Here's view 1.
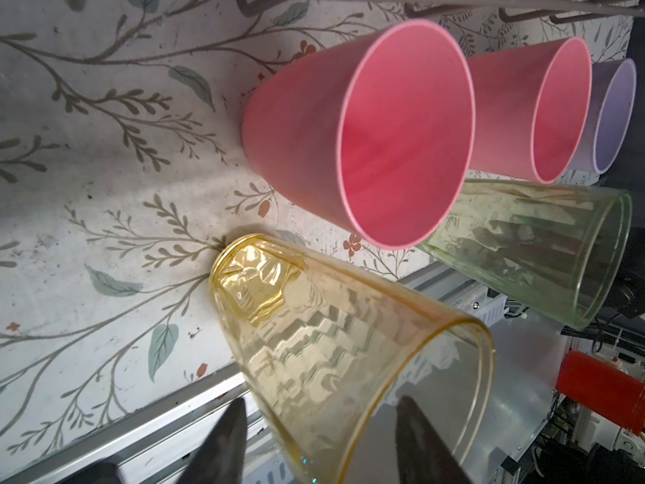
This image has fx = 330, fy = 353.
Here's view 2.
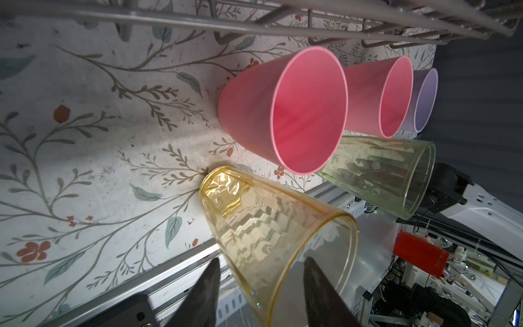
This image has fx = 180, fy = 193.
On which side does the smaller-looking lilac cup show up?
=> Right.
